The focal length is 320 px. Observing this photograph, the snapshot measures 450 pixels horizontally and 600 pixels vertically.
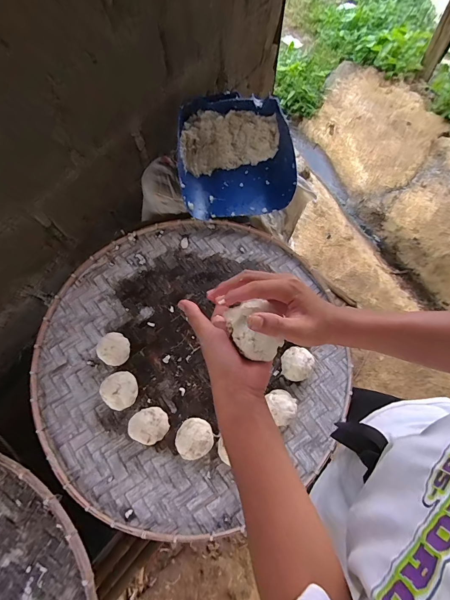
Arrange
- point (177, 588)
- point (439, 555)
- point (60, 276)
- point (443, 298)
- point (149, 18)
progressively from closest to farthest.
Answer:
point (439, 555) → point (149, 18) → point (60, 276) → point (177, 588) → point (443, 298)

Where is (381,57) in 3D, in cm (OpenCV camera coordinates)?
(81.7, -125.4, 169.3)

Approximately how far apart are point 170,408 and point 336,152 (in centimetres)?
160.5

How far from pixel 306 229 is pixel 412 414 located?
1120 millimetres

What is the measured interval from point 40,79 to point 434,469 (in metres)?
0.788

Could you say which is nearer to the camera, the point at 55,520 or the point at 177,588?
the point at 55,520

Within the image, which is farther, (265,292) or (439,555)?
(265,292)

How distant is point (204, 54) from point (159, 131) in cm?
21.8

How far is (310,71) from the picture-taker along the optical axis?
1.749 m

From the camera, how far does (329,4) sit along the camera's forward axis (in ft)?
6.513

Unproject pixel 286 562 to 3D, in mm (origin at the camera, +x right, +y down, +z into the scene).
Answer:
(58, 247, 297)

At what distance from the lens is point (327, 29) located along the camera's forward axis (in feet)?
6.312

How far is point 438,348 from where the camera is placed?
0.364 meters

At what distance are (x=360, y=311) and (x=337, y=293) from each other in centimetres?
64.1

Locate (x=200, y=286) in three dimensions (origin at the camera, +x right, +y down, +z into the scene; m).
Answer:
(-0.059, -0.031, 0.798)

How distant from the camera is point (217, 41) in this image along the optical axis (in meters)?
0.850

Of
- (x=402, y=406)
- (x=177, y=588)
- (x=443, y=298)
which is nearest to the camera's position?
(x=402, y=406)

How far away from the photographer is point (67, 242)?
34.18 inches

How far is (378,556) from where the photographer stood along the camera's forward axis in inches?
9.71

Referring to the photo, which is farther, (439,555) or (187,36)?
(187,36)

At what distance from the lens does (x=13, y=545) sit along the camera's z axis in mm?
618

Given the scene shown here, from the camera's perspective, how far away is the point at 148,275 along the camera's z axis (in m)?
0.813

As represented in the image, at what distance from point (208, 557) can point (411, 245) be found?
1532 millimetres
